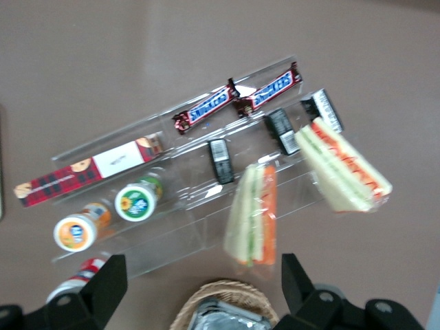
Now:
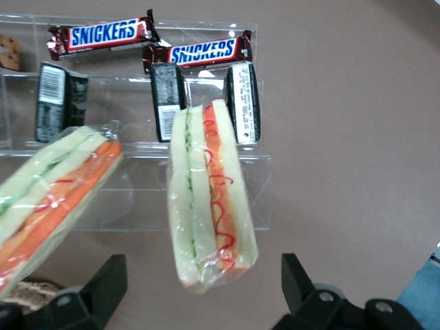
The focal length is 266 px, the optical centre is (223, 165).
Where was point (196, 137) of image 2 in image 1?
[319, 143]
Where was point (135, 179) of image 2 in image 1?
hidden
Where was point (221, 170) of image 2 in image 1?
[346, 154]
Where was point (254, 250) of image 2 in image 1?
[387, 184]
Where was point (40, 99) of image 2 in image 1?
[215, 160]
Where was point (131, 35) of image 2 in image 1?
[225, 98]
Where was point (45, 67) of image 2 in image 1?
[211, 142]
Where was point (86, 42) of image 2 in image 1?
[200, 116]
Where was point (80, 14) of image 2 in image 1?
[179, 98]
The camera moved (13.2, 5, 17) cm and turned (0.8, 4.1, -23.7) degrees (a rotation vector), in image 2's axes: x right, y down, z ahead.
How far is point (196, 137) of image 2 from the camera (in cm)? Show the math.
In image 1: (319, 143)
Lens distortion: small
Without the rotation = (319, 143) rotated by (-0.8, -4.1, 23.7) degrees = (298, 183)
Disparity in x = 298 - 196 = 102 px
Pixels from centre = 298 - 223 = 75 px
Depth = (focal length * move right - pixels from centre * move ahead) / disparity = (266 * 13.2 - 75 * 17) / 102 = (3511.2 - 1275) / 102 = 2236.2 / 102 = 21.9 cm
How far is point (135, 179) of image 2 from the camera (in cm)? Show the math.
In image 1: hidden, so can't triangulate
Depth ≈ 39.9 cm
